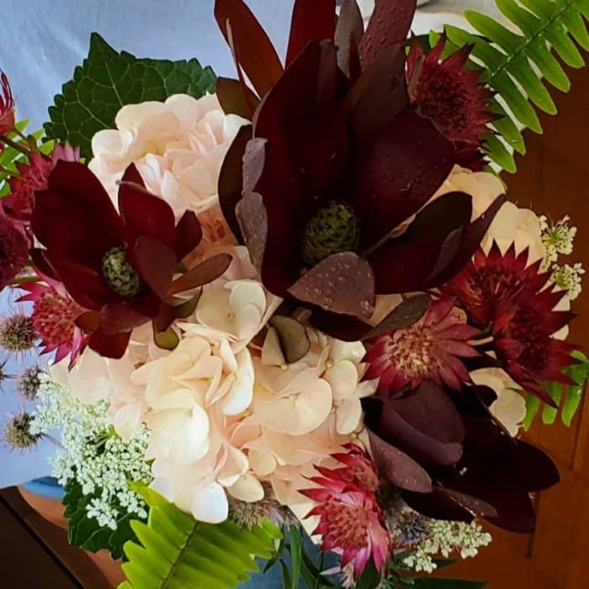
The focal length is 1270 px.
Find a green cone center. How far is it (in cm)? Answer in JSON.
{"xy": [331, 232], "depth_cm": 37.7}
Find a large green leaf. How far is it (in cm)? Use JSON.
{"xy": [117, 90], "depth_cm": 47.4}
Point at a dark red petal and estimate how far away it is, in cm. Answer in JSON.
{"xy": [400, 173], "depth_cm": 36.6}
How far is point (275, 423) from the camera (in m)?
0.393
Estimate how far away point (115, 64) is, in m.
0.473
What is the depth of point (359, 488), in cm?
38.9
